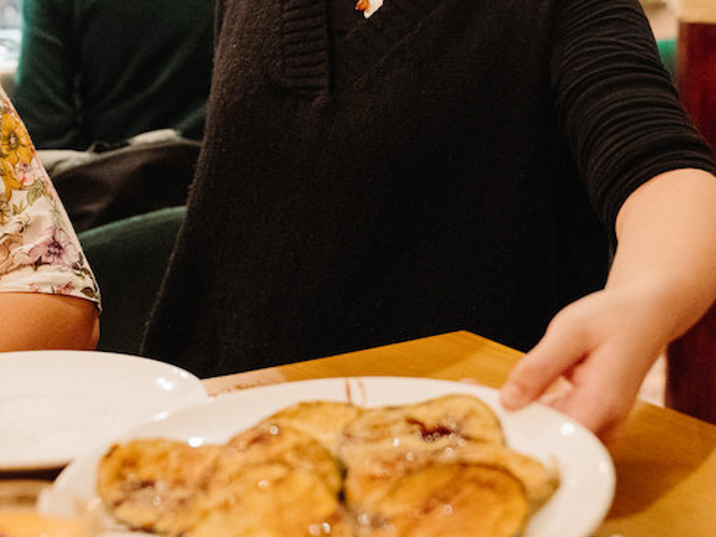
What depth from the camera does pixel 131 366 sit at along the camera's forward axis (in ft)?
4.00

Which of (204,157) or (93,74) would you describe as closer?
(204,157)

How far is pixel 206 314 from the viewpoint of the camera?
184 cm

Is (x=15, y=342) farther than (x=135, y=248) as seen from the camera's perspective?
No

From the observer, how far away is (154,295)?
76.3 inches

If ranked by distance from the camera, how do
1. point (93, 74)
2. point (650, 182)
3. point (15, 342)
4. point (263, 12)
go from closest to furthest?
point (650, 182) → point (15, 342) → point (263, 12) → point (93, 74)

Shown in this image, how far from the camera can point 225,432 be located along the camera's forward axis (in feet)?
3.44

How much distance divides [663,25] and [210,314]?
391 cm

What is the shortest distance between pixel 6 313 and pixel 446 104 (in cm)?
60

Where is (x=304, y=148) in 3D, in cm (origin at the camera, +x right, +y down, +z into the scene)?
(-7, -16, 174)

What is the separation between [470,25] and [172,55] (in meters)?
1.75

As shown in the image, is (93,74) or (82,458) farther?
(93,74)

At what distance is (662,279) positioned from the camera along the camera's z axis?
1096 millimetres

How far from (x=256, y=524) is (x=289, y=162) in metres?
0.97

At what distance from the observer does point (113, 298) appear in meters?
1.90

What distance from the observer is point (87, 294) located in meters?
1.64

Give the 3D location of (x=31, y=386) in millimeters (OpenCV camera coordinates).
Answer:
(-292, 105, 1188)

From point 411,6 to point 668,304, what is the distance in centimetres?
76

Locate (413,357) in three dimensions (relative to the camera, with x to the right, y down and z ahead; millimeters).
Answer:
(56, 90, 1371)

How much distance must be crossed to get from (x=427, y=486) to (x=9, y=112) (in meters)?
1.02

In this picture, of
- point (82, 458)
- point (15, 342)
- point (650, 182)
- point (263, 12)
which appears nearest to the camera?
point (82, 458)

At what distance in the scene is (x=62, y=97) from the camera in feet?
10.9

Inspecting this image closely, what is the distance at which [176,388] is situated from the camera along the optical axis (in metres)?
1.17
